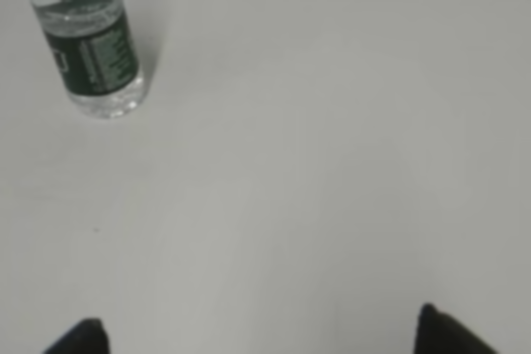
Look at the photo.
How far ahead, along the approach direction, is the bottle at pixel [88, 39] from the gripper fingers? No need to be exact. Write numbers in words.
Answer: Thirty-three centimetres
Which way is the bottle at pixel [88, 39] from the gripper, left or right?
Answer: Left
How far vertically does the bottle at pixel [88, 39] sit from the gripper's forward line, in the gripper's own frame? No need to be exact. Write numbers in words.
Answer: Up two centimetres
